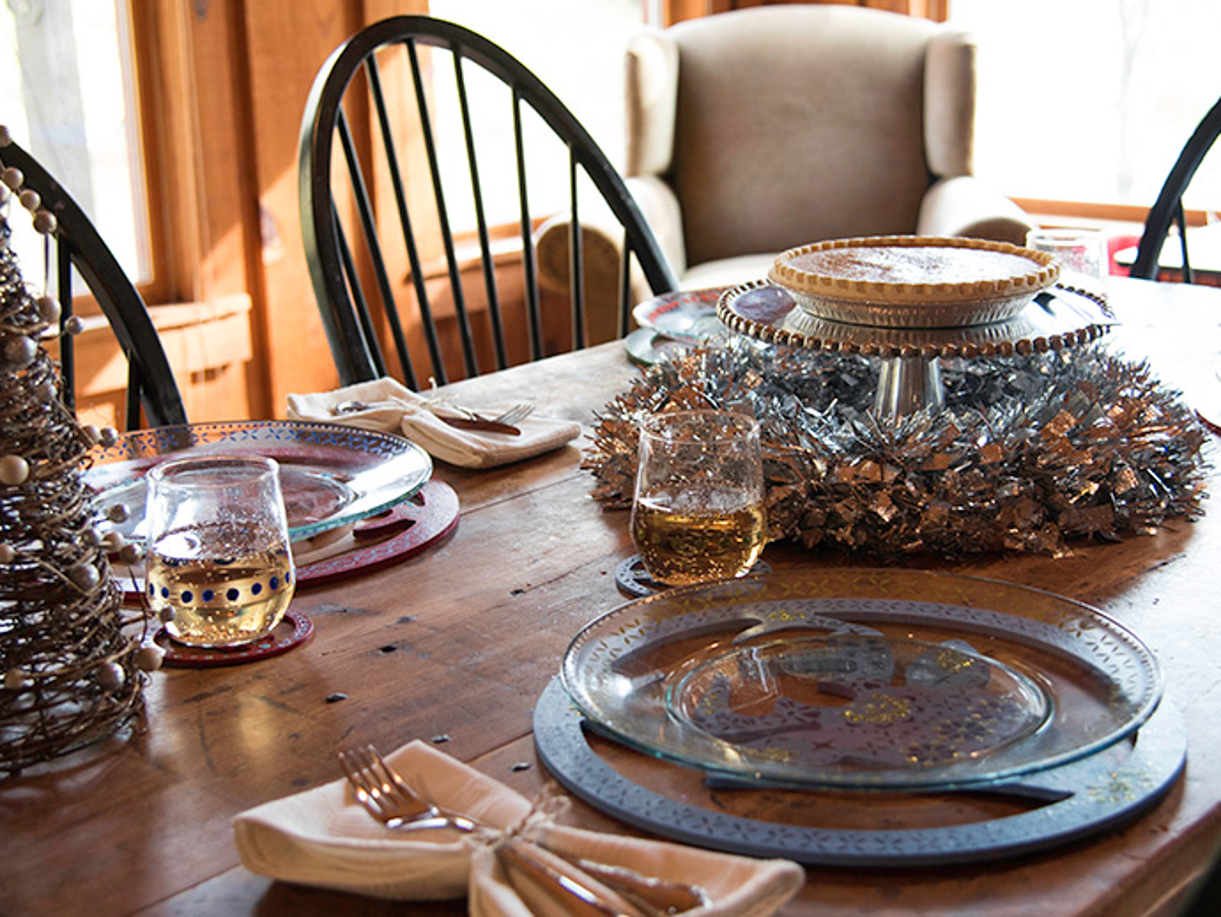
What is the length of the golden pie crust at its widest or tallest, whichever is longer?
0.21 m
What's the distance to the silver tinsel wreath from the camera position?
1.45 m
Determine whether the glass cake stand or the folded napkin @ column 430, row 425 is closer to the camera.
the glass cake stand
